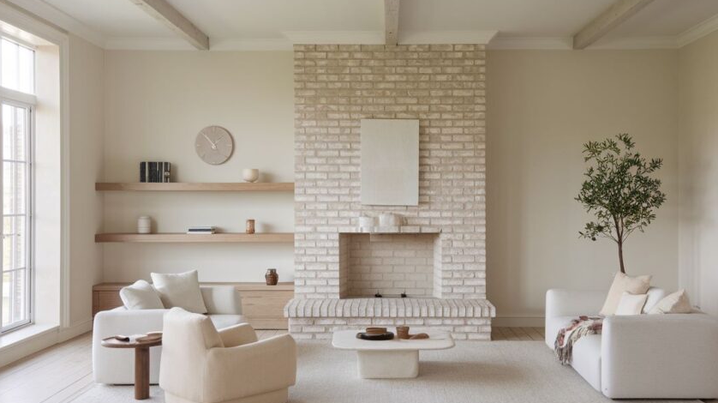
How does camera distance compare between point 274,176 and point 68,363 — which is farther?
point 274,176

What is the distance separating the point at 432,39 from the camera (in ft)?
21.6

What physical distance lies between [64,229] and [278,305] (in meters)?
2.27

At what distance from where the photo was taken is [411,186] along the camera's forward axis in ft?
21.6

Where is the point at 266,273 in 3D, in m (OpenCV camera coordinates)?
(-1.03, 0.80, 6.96)

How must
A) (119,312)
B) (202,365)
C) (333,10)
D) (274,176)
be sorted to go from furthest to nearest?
(274,176)
(333,10)
(119,312)
(202,365)

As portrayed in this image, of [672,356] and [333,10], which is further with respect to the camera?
[333,10]

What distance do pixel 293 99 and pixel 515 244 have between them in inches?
119

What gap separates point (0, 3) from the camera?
5.34 m

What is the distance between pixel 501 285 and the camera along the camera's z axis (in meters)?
6.96

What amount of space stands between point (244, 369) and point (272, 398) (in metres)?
0.34

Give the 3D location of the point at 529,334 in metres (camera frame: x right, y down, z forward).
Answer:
(1.81, 1.41, 6.45)

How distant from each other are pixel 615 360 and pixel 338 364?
2.23 m

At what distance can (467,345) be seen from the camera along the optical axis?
5939 millimetres

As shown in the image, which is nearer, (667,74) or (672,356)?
(672,356)

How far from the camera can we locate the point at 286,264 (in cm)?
714

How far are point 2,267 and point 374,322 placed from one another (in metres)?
3.48

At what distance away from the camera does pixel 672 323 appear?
4.17 m

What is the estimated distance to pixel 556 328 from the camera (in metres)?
5.43

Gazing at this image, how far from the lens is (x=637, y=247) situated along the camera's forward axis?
6852mm

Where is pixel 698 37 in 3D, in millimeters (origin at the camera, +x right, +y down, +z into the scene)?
(3574, -1727, 6367)

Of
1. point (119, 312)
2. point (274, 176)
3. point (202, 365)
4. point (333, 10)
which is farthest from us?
point (274, 176)

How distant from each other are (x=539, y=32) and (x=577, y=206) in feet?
6.47
